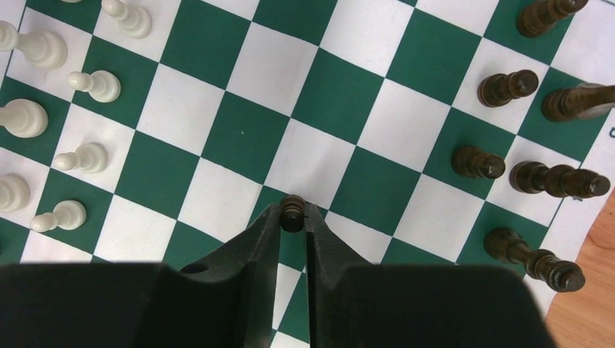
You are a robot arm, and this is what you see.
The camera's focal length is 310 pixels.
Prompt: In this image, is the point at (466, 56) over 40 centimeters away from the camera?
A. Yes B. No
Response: B.

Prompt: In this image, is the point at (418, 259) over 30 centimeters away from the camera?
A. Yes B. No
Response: B.

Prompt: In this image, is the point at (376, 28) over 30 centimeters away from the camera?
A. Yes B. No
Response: B.

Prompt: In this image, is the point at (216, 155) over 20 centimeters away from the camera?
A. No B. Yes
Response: A.

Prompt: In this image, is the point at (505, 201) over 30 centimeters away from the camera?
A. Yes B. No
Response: B.

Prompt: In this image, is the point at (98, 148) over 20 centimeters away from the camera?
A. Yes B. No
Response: B.

